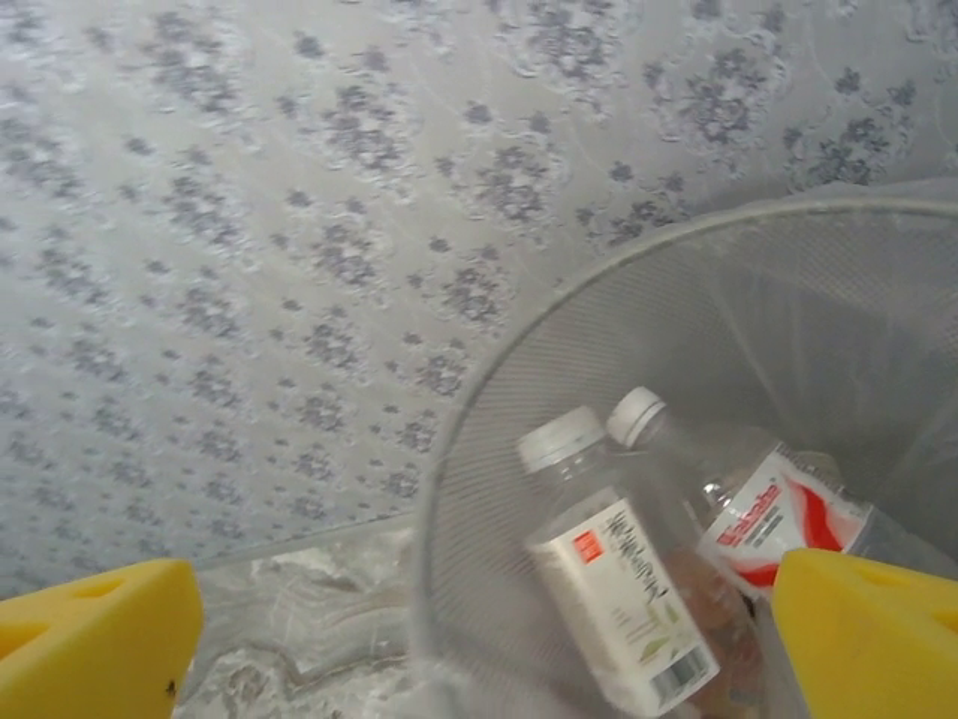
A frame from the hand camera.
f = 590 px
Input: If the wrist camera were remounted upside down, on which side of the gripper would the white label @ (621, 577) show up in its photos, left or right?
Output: left
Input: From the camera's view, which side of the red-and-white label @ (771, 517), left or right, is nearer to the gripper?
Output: left
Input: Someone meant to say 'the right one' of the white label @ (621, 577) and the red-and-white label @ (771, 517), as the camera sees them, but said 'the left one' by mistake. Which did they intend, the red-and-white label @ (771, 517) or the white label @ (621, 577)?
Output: the red-and-white label
